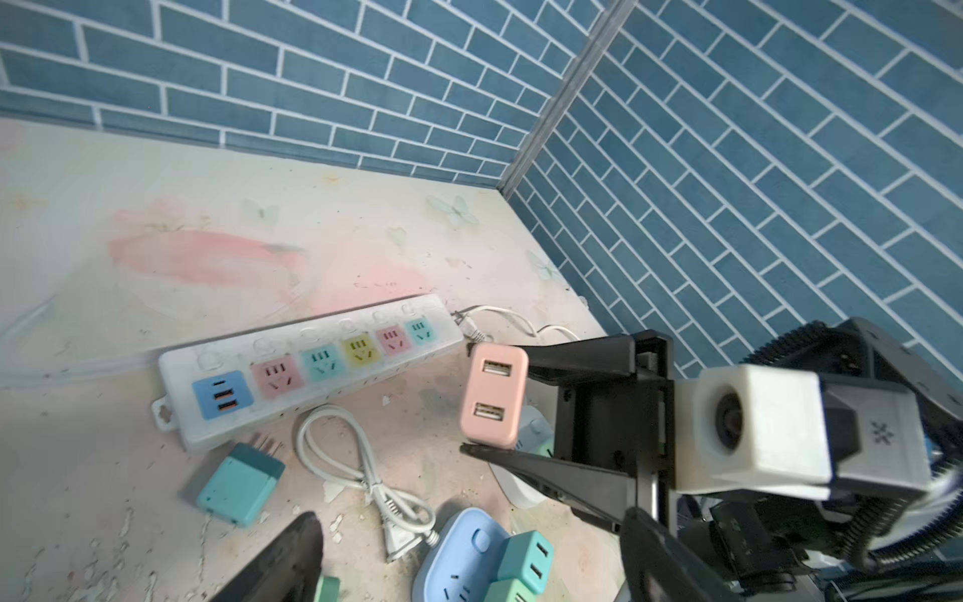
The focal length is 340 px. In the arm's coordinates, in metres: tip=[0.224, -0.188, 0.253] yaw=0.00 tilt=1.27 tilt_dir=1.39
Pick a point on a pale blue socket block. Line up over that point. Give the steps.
Pale blue socket block: pixel (470, 536)
Going straight down, the gripper lands: below the picture
Offset right in the picture ≈ 0.129 m
Offset up in the picture ≈ 0.052 m
Picture right, in the arm's axes = (cos(yaw), sin(yaw)) = (cos(0.00), sin(0.00)) = (1.000, 0.000)
Picture up, in the arm's axes = (-sin(yaw), cos(yaw)) = (0.000, 1.000)
Move = offset right × picture right + offset up × picture up = 0.129 × (1.000, 0.000) + 0.052 × (0.000, 1.000) = (0.129, 0.052) m
New position = tip + move = (0.224, -0.188) + (0.129, 0.052) = (0.353, -0.136) m
Length of the move = √(0.129² + 0.052²) = 0.139 m
Lined up to begin with (within 0.02 m)? 0.139 ≥ 0.02, so no
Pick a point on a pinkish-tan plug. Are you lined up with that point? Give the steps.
Pinkish-tan plug: pixel (494, 364)
Going straight down, the gripper lands: below the picture
Offset right in the picture ≈ 0.018 m
Offset up in the picture ≈ 0.061 m
Picture right, in the arm's axes = (cos(yaw), sin(yaw)) = (cos(0.00), sin(0.00)) = (1.000, 0.000)
Picture up, in the arm's axes = (-sin(yaw), cos(yaw)) = (0.000, 1.000)
Move = offset right × picture right + offset up × picture up = 0.018 × (1.000, 0.000) + 0.061 × (0.000, 1.000) = (0.018, 0.061) m
New position = tip + move = (0.224, -0.188) + (0.018, 0.061) = (0.242, -0.127) m
Length of the move = √(0.018² + 0.061²) = 0.064 m
Lined up (within 0.02 m)? 0.064 ≥ 0.02, so no
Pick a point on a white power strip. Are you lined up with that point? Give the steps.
White power strip: pixel (333, 333)
Going straight down, the gripper lands: below the picture
Offset right in the picture ≈ -0.042 m
Offset up in the picture ≈ 0.209 m
Picture right, in the arm's axes = (cos(yaw), sin(yaw)) = (cos(0.00), sin(0.00)) = (1.000, 0.000)
Picture up, in the arm's axes = (-sin(yaw), cos(yaw)) = (0.000, 1.000)
Move = offset right × picture right + offset up × picture up = -0.042 × (1.000, 0.000) + 0.209 × (0.000, 1.000) = (-0.042, 0.209) m
New position = tip + move = (0.224, -0.188) + (-0.042, 0.209) = (0.182, 0.021) m
Length of the move = √((-0.042)² + 0.209²) = 0.213 m
Lined up (within 0.02 m)? 0.213 ≥ 0.02, so no
